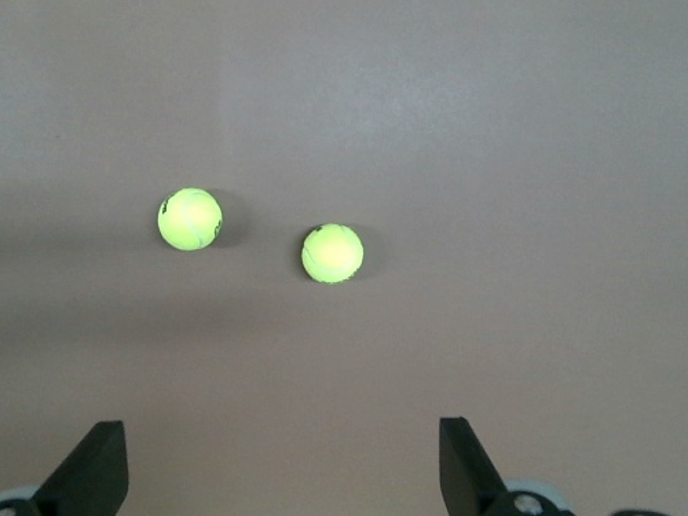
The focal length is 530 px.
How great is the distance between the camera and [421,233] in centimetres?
62.9

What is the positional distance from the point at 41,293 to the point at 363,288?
14.76 inches

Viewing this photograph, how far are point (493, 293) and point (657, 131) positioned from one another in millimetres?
268

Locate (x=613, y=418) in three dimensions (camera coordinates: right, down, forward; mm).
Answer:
(341, 204, 698)

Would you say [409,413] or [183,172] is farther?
[409,413]

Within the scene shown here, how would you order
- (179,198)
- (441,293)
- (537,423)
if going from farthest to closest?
(537,423)
(441,293)
(179,198)

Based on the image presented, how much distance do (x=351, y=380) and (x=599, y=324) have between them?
12.30 inches

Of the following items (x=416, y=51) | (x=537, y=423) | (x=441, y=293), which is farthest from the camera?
(x=537, y=423)

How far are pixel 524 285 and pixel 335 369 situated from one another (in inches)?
9.85

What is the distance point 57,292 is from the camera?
60.1 cm

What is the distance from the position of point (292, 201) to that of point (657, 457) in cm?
57.4

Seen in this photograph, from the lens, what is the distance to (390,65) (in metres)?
0.59

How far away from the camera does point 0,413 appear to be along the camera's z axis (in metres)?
0.62

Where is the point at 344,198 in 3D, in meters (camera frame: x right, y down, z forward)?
(0.000, -0.068, 0.613)

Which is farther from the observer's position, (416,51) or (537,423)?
(537,423)

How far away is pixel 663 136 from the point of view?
0.63m

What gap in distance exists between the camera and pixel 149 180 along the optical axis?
587mm

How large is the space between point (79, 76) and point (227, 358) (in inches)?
14.22

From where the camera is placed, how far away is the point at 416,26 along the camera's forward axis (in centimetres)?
58.2

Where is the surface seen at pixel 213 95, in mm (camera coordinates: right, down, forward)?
(-144, -180, 576)

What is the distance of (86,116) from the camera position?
567mm

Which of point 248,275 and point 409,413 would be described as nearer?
point 248,275

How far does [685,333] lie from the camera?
0.68 metres
